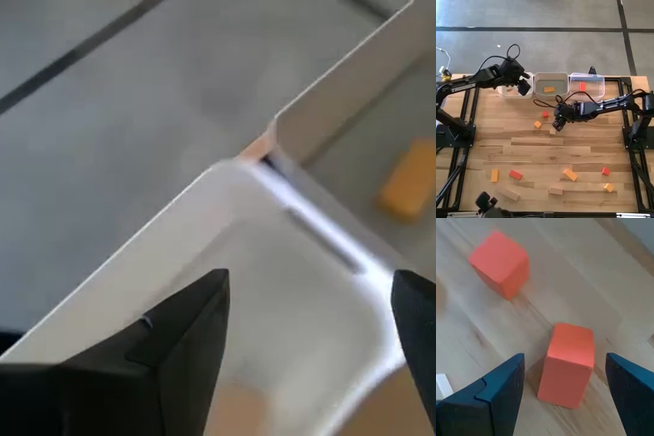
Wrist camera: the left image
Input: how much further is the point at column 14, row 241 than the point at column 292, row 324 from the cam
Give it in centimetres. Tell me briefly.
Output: Approximately 107.7 cm.
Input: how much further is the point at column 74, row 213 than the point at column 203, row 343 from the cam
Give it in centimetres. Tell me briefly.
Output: Approximately 125.0 cm.
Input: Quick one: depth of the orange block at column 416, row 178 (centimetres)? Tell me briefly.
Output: Maybe 26.0 cm.
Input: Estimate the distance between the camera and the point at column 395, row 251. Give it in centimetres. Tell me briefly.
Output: 25.8 cm, roughly.
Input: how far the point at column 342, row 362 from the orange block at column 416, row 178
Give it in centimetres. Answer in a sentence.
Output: I get 13.7 cm.
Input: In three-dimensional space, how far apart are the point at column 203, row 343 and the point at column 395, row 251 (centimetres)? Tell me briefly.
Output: roughly 21.7 cm
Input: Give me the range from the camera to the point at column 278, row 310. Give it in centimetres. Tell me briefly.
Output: 26.1 cm, roughly.
